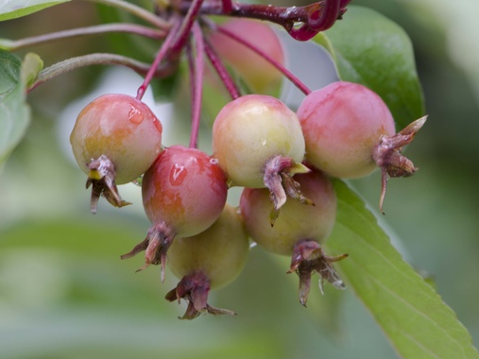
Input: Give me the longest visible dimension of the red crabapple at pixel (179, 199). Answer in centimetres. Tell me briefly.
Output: close to 2.0 cm
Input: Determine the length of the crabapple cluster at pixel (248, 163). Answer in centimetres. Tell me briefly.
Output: Around 5.0 cm, longest side.
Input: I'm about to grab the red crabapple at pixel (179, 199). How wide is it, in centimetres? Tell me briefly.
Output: Roughly 1.3 cm.
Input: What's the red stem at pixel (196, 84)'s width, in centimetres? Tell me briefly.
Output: 0.2 cm wide.
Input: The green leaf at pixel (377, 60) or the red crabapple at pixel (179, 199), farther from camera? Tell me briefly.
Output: the green leaf
